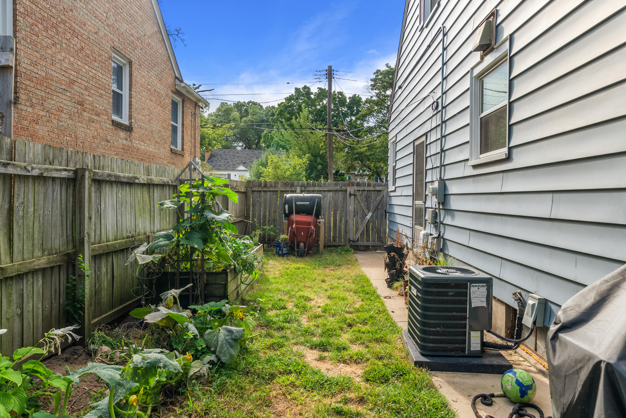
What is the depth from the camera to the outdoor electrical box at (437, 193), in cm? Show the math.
Opposite edges: (438, 180), (438, 203)
True span parallel to the image plane ~ 31.0 cm
Span in the image = 203 - 180 = 23 px
Focal length ~ 340 px
Distance from the camera = focal length * true span / span in the image = 340 * 31.0 / 23 = 458.3 cm
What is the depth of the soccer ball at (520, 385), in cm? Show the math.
Opposite edges: (501, 385), (536, 385)
True span parallel to the image plane ~ 21.6 cm
Span in the image = 536 - 501 = 35 px
Distance from the camera = focal length * true span / span in the image = 340 * 21.6 / 35 = 209.8 cm
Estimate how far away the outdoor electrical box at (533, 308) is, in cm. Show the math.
Opposite edges: (538, 295), (531, 327)
True span parallel to the image plane ~ 24.3 cm
Span in the image = sqrt((538 - 531)**2 + (327 - 295)**2) = 33 px
Distance from the camera = focal length * true span / span in the image = 340 * 24.3 / 33 = 250.4 cm
